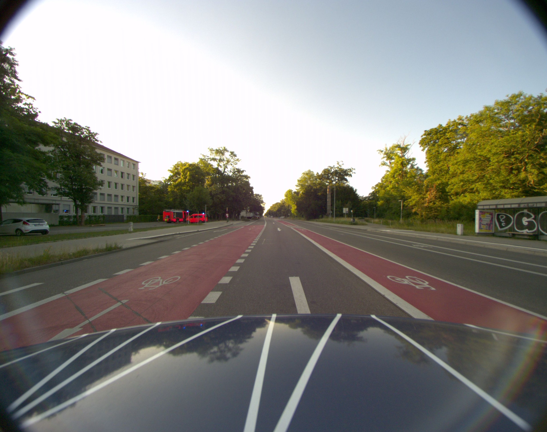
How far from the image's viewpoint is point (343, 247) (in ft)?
33.2

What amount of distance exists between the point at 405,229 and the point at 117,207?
209 feet

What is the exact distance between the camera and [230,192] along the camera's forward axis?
5301 cm

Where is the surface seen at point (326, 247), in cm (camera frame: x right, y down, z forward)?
(268, 153, 992)

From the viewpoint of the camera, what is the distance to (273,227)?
26.0 metres

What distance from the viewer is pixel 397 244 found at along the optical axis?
38.7ft

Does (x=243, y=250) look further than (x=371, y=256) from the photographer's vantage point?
Yes

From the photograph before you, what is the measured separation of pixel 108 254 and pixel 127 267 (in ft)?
10.3

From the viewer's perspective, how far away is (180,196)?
59152mm

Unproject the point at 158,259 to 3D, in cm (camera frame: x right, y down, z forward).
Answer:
(-474, 170, 785)

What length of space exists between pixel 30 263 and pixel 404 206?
4551cm

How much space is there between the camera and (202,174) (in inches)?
2344

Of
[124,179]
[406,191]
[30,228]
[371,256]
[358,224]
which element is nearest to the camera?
[371,256]

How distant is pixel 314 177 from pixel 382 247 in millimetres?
69380

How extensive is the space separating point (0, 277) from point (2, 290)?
1028 mm

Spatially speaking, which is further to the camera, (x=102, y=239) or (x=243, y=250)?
(x=102, y=239)

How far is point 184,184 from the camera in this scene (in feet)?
188

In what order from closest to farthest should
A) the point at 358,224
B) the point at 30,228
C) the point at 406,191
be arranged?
1. the point at 30,228
2. the point at 406,191
3. the point at 358,224

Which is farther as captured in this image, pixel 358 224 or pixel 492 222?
pixel 358 224

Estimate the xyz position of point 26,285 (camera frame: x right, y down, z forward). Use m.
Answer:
(-6.63, 1.79, 5.13)

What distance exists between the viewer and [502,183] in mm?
22669

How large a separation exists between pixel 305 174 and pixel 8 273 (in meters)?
76.3

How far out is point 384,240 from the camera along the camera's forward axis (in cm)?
1389
